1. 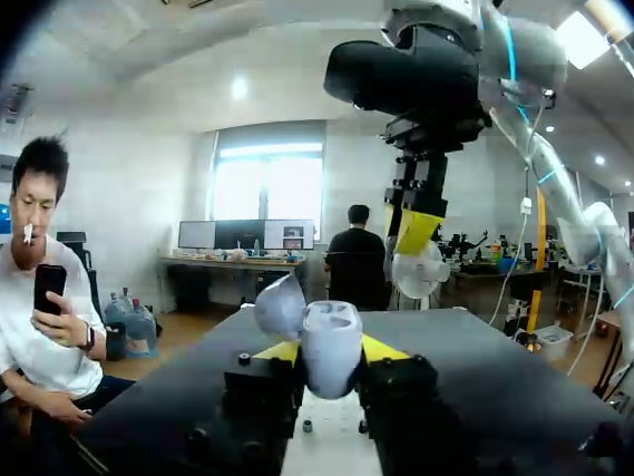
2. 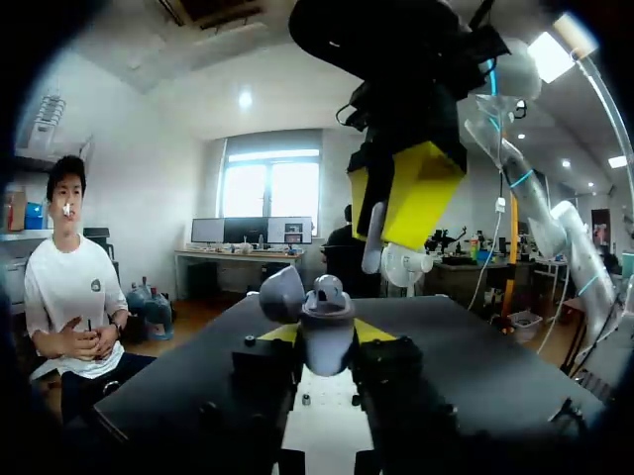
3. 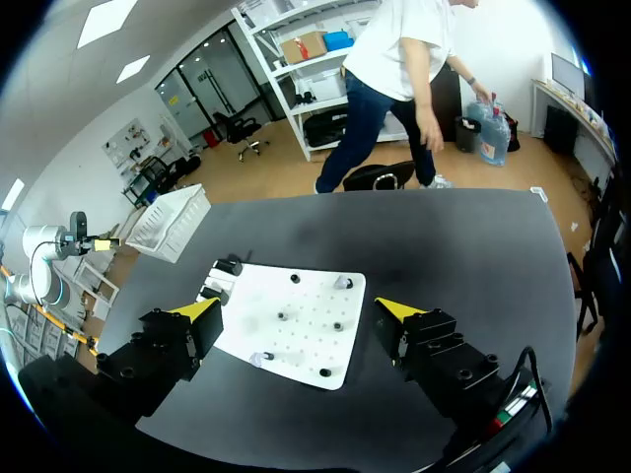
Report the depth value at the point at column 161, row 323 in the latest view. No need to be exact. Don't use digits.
six centimetres

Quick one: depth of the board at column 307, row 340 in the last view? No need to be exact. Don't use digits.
twenty-four centimetres

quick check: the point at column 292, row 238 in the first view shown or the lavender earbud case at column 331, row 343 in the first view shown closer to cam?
the lavender earbud case at column 331, row 343 in the first view shown

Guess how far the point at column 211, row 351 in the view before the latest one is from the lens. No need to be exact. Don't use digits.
twenty-nine centimetres

